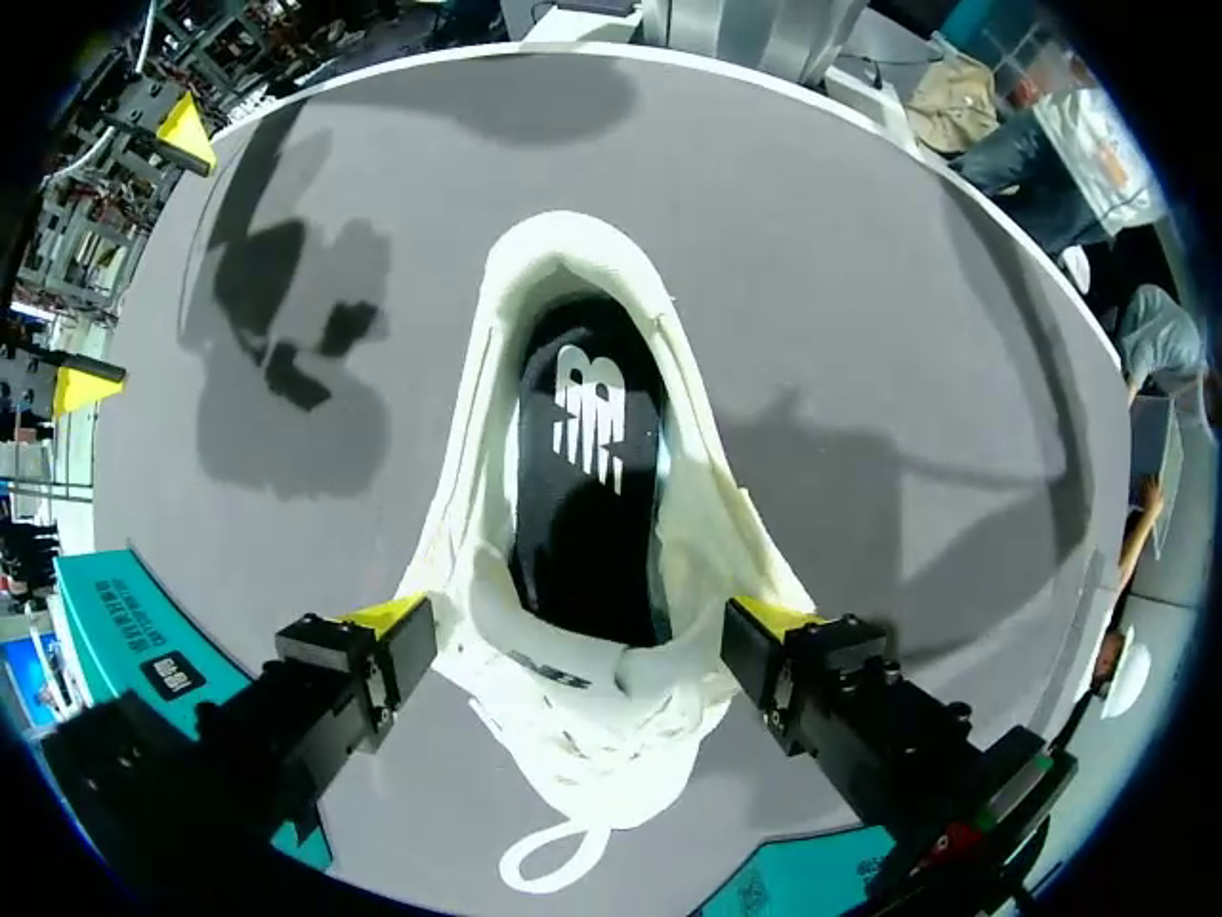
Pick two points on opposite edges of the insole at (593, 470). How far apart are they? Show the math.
Real span ~ 5.8 cm
Opposite edges: (519, 468), (656, 473)
Span in the image = sqrt((656 - 519)**2 + (473 - 468)**2) = 137 px
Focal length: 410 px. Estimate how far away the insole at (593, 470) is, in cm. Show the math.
Depth = focal length * real span / span in the image = 410 * 5.8 / 137 = 17.4 cm
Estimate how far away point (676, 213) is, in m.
0.212
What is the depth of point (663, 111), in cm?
21.6
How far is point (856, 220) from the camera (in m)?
0.207
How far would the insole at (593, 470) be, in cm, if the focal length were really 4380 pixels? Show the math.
Depth = focal length * real span / span in the image = 4380 * 5.8 / 137 = 185.4 cm
